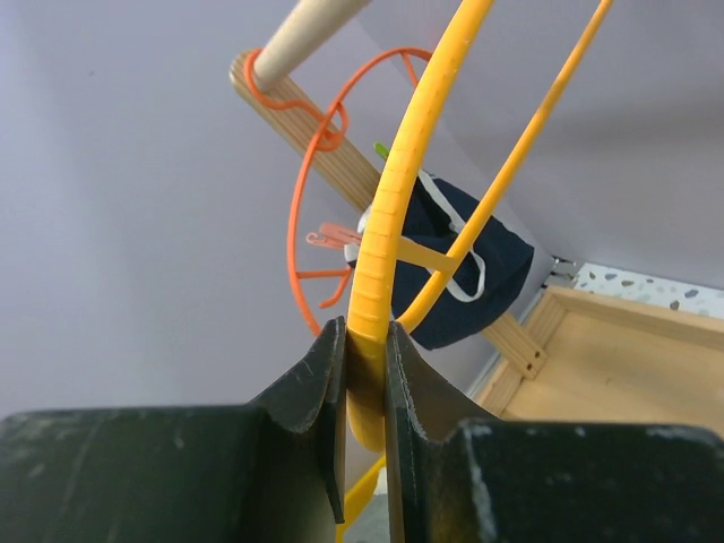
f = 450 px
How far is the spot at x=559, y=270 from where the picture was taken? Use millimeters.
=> Around 798 mm
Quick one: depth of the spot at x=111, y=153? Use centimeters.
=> Around 52.1 cm
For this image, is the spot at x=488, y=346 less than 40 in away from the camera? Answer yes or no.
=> Yes
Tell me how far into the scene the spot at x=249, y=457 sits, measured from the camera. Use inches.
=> Around 1.5 in
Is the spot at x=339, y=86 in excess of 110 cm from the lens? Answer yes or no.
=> No
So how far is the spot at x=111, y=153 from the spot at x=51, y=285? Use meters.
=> Around 0.172 m
